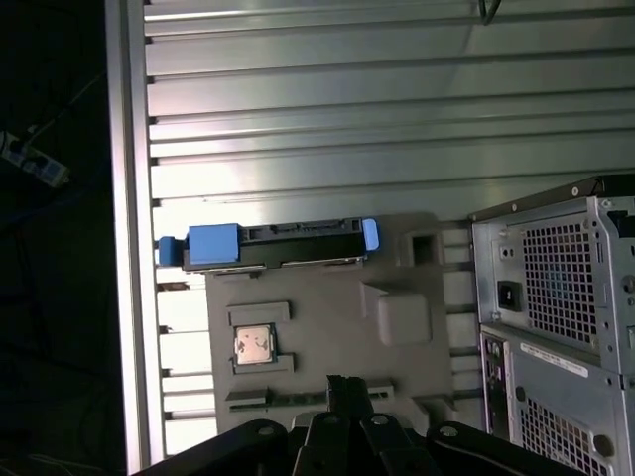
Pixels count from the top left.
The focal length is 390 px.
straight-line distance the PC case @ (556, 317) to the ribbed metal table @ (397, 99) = 23.6 cm.
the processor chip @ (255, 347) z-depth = 34.8 cm.
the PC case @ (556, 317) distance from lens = 26.9 cm.
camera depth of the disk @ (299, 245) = 21.4 cm.
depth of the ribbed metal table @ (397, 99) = 37.7 cm.
